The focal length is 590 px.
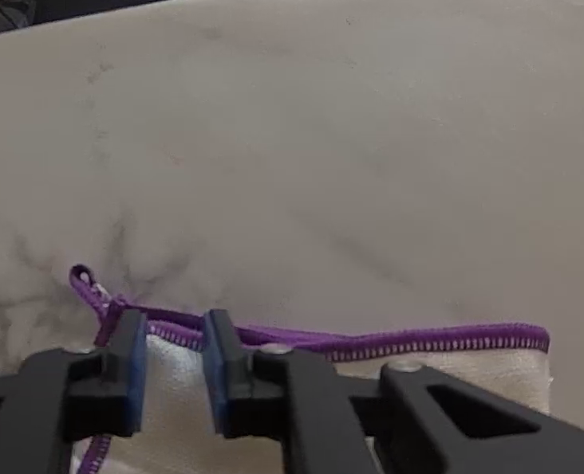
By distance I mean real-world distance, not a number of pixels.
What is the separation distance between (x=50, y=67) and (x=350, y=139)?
0.574 feet

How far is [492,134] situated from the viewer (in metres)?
0.213

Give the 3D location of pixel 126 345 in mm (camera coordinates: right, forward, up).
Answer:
(-29, 101, -20)

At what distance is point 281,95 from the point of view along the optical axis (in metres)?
0.245

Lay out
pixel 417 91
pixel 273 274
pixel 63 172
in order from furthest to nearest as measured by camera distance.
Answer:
pixel 63 172 > pixel 417 91 > pixel 273 274

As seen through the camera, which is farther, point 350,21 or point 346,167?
point 350,21

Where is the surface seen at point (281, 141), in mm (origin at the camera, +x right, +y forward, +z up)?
(-4, 233, 38)

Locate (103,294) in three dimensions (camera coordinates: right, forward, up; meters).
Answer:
(-0.070, 0.214, -0.022)

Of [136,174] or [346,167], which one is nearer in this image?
[346,167]

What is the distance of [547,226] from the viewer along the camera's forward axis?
190 millimetres

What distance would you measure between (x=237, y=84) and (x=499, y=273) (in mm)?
138

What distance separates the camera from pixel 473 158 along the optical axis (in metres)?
0.210

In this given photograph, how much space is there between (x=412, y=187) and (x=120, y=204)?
11.6 centimetres

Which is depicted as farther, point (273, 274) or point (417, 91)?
point (417, 91)

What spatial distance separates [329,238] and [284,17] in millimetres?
121

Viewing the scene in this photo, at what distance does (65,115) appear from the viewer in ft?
0.892

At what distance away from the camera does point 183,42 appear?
277mm

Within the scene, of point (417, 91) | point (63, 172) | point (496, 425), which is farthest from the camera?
point (63, 172)

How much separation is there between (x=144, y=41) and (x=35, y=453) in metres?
0.259

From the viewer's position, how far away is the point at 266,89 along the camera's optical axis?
24.8 cm

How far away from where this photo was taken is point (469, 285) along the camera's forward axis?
188mm

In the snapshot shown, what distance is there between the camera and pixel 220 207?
22.5 cm

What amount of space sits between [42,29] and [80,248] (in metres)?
0.165
